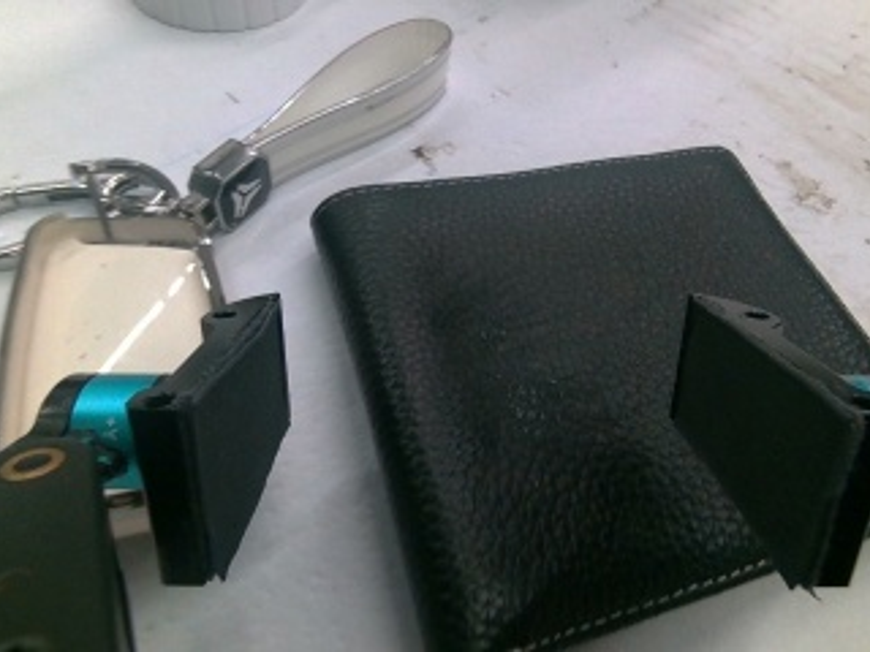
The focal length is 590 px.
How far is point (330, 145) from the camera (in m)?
0.155
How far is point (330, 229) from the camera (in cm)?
13.0
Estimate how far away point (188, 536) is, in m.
0.066
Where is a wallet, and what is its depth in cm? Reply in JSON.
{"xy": [515, 278], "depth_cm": 12.6}
